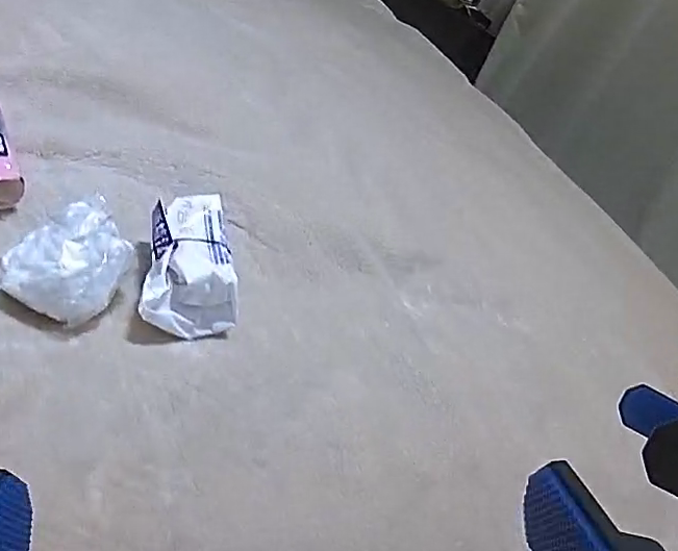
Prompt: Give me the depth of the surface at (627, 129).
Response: 160.5 centimeters

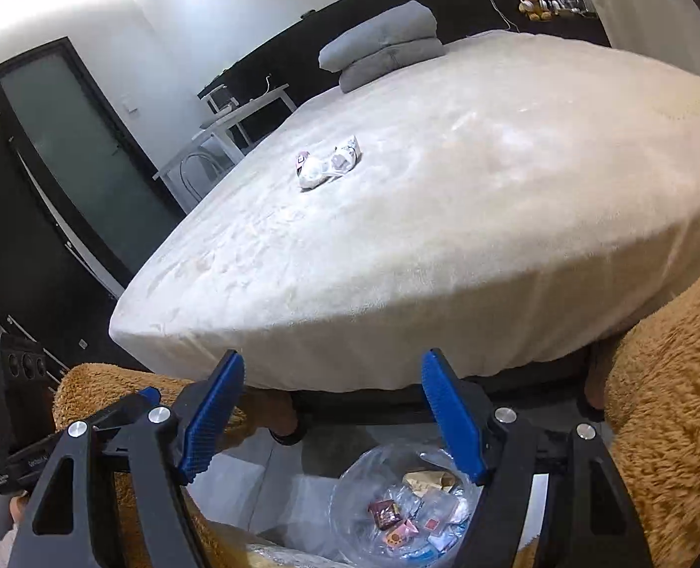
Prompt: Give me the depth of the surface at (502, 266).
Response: 23.5 centimeters

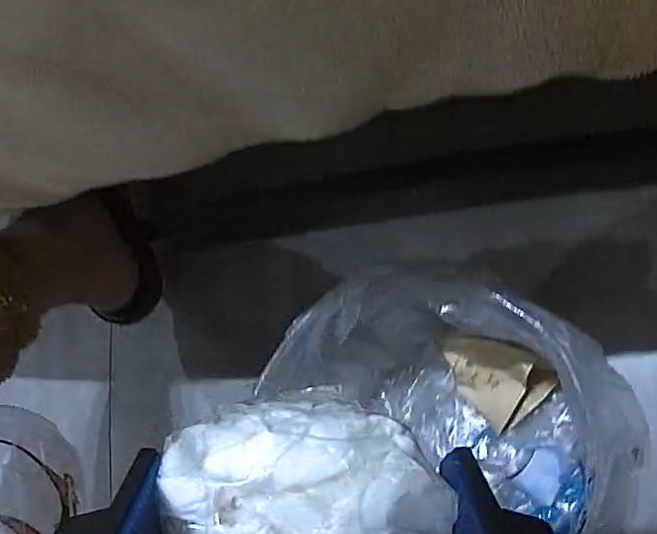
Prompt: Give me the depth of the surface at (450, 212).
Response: 52.5 centimeters

